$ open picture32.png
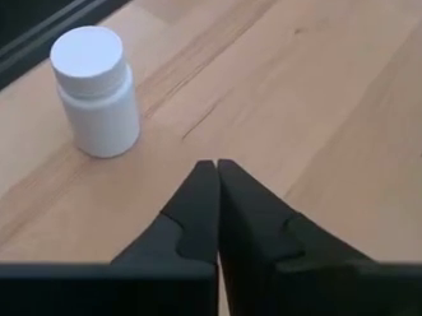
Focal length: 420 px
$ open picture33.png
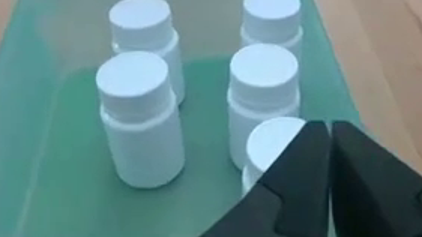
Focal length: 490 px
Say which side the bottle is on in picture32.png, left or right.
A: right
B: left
B
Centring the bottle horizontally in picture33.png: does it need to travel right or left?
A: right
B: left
A
